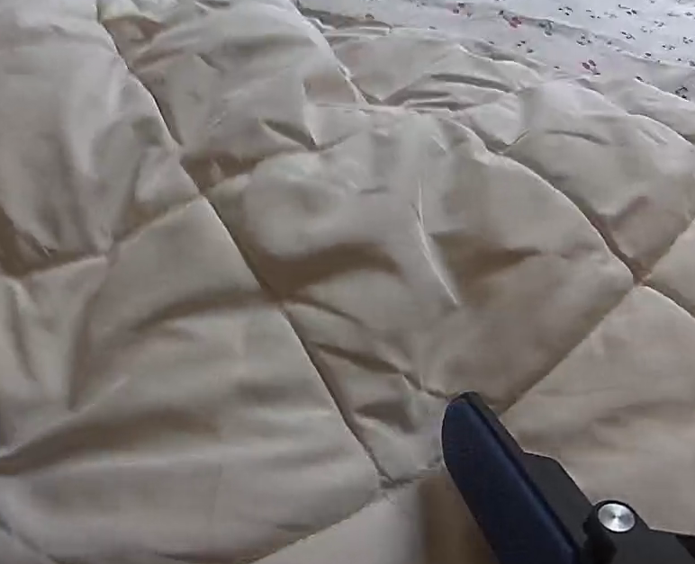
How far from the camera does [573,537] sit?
0.07 m

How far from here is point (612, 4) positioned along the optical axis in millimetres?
395

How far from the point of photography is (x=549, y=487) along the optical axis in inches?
3.41

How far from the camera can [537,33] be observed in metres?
0.34

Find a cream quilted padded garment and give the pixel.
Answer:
(216, 250)

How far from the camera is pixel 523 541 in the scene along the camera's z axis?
84 mm
